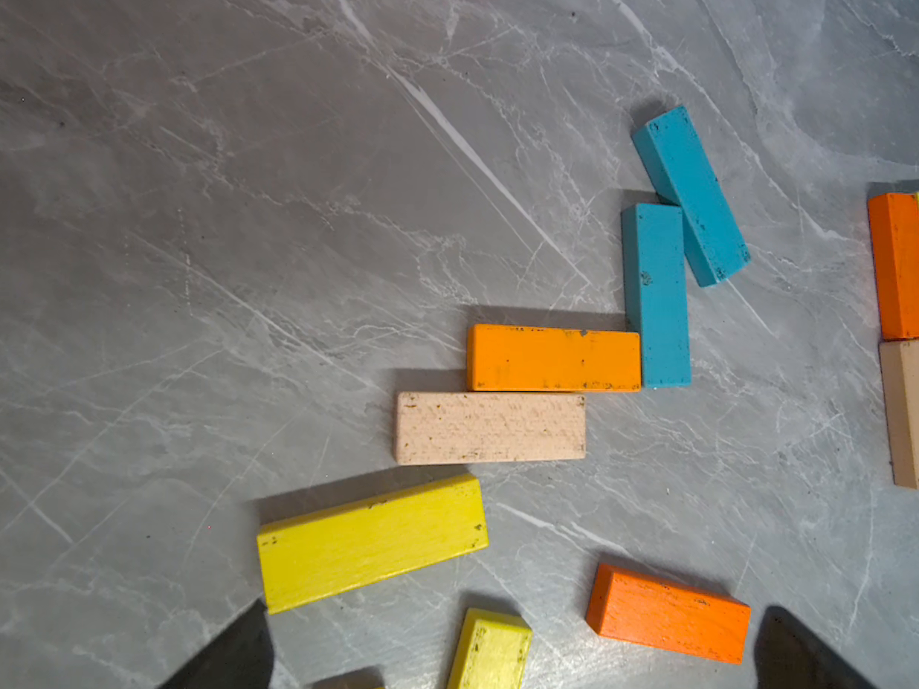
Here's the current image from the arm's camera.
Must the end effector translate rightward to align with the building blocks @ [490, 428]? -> No
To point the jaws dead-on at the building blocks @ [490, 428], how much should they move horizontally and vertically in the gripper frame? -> 0.5 inches left, 1.6 inches down
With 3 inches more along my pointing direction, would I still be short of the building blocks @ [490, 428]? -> Yes
